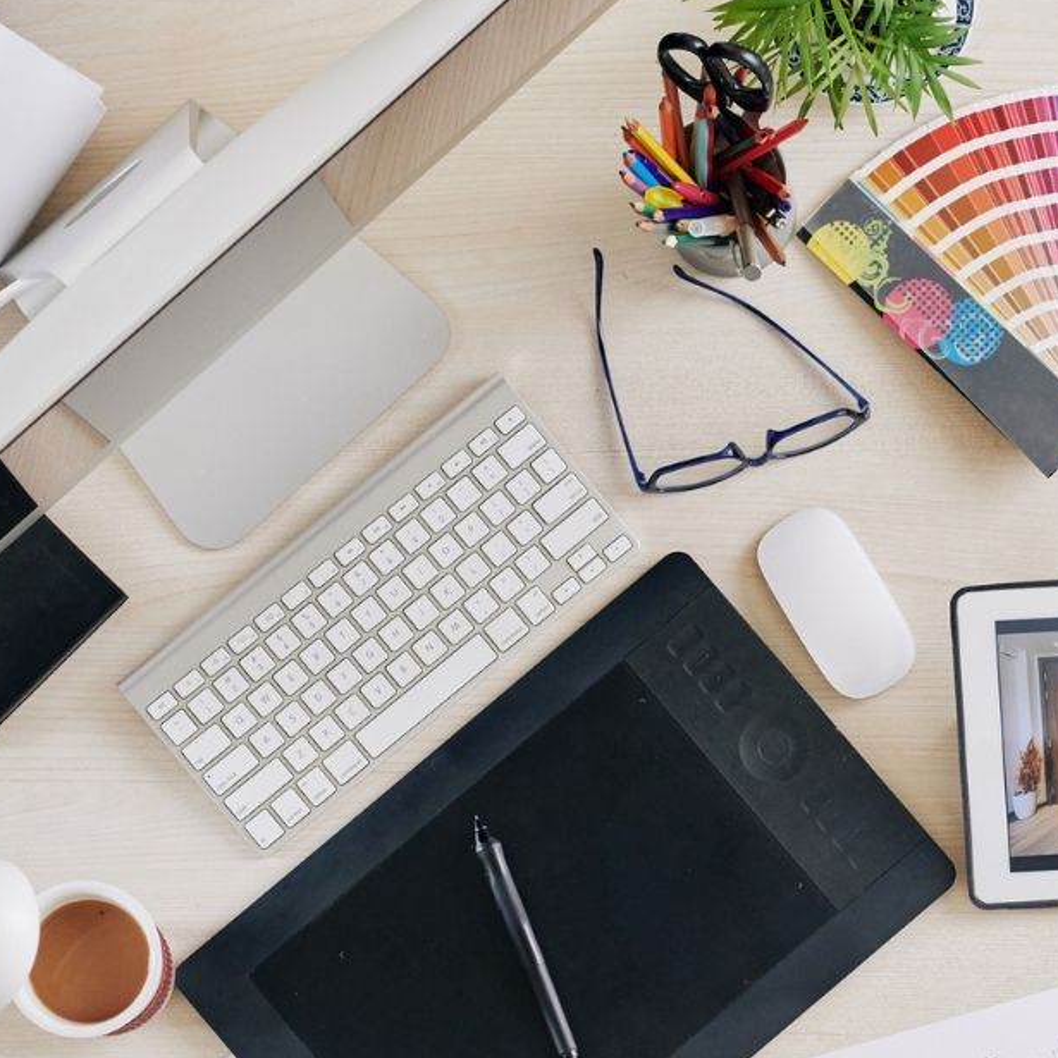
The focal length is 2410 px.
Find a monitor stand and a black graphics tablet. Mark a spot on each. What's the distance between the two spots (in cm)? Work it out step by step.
Monitor stand: at (239, 344), depth ≈ 131.6 cm
Black graphics tablet: at (620, 900), depth ≈ 133.8 cm
Difference in the image plane ≈ 36.8 cm
Depth difference = 133.8 - 131.6 = 2.2 cm
Straight-line distance = √(difference in the image plane² + depth difference²) = √(36.8² + 2.2²) = 36.9 cm
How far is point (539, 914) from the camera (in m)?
1.337
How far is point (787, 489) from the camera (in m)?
1.355
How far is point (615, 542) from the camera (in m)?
1.337
